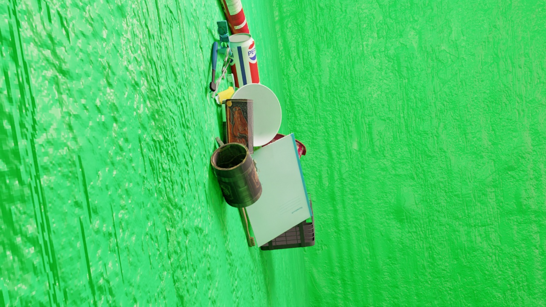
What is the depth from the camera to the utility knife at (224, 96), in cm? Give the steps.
Edge pixels: (216, 100), (234, 89)
Actual span across the line of sight ≈ 4.8 cm
Span in pixels = √((234 − 216)² + (100 − 89)²) = 21 px
Focal length ≈ 390 px
Depth = focal length × actual span / span in pixels = 390 × 4.8 / 21 = 89.1 cm
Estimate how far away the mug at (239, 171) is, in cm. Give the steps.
Edge pixels: (224, 144), (249, 206)
Actual span across the line of sight ≈ 13.3 cm
Span in pixels = √((249 − 224)² + (206 − 144)²) = 67 px
Depth = focal length × actual span / span in pixels = 390 × 13.3 / 67 = 77.4 cm
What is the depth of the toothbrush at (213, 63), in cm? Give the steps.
Edge pixels: (215, 41), (212, 91)
Actual span across the line of sight ≈ 10.4 cm
Span in pixels = √((215 − 212)² + (91 − 41)²) = 50 px
Depth = focal length × actual span / span in pixels = 390 × 10.4 / 50 = 81.1 cm
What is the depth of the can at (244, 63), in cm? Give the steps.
Edge pixels: (240, 33), (246, 84)
Actual span across the line of sight ≈ 13.4 cm
Span in pixels = √((246 − 240)² + (84 − 33)²) = 51 px
Depth = focal length × actual span / span in pixels = 390 × 13.4 / 51 = 102.5 cm
